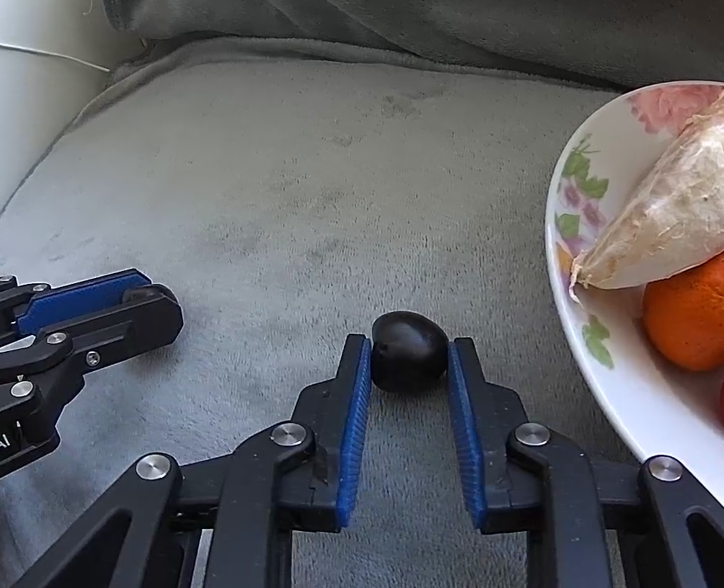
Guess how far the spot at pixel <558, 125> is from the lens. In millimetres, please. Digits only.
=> 179
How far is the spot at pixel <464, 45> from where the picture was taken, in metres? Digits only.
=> 0.217
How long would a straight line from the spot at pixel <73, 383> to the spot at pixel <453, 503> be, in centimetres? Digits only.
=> 11.4
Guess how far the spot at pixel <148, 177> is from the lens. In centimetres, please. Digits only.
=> 23.4
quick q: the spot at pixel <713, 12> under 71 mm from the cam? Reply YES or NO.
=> NO
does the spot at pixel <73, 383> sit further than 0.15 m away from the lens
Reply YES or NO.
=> NO
